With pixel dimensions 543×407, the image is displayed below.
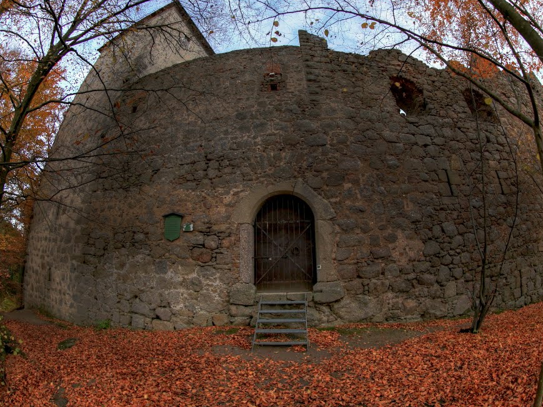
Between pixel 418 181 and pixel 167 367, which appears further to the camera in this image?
pixel 418 181

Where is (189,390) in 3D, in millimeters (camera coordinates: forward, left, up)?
(3741, 903, -2054)

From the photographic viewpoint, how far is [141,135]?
706 centimetres

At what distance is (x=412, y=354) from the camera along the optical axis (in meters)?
4.39

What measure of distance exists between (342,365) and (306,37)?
6228 mm

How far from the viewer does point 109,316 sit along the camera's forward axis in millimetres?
6499

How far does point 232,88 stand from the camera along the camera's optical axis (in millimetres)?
6858

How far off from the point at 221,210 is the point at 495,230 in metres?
5.34

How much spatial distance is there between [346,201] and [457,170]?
2.49 meters

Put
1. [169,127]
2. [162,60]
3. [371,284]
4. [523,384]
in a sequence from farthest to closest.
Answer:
1. [162,60]
2. [169,127]
3. [371,284]
4. [523,384]

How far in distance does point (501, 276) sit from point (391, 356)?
3646mm

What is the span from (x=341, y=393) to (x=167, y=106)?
20.0ft

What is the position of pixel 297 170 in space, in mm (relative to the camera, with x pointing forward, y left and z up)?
(6167, -467, 594)

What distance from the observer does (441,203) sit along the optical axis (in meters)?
6.33

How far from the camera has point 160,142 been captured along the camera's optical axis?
22.4 ft

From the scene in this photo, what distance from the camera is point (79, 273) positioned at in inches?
274

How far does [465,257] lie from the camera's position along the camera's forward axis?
6250mm

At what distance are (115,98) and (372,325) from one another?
7.50m

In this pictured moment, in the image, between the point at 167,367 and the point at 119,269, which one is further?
the point at 119,269

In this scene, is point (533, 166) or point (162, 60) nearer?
point (533, 166)

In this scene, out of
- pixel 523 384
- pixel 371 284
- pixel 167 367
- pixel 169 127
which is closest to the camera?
pixel 523 384

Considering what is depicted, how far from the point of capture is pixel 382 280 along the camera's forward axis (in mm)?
5810

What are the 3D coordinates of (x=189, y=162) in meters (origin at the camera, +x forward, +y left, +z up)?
(6.51, 1.55, 0.78)
